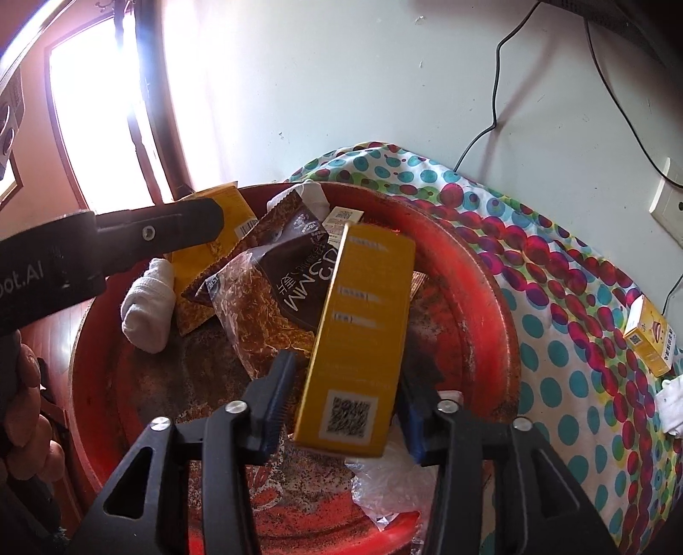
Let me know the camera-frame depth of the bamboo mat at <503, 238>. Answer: There isn't a bamboo mat in this view.
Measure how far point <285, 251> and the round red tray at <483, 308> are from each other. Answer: 13.5 centimetres
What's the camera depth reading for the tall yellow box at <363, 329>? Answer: 8.5 centimetres
